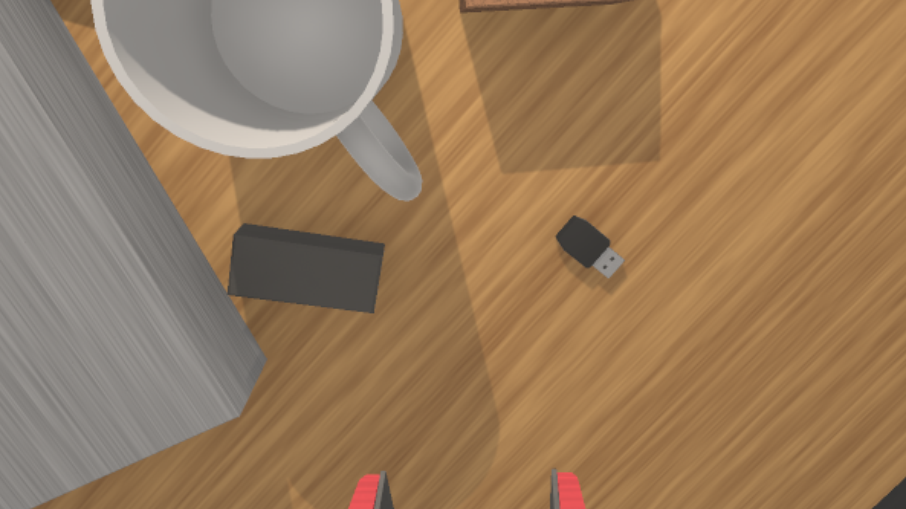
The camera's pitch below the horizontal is 71°.
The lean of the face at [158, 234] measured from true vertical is 0°.
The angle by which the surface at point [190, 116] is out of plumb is 0°.
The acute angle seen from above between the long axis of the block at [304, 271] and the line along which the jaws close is 12°.
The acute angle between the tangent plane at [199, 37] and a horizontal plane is 90°.
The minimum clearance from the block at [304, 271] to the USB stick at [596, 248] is 81 mm.
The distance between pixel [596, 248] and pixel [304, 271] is 134 mm.
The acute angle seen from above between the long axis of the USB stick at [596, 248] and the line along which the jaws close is 42°.
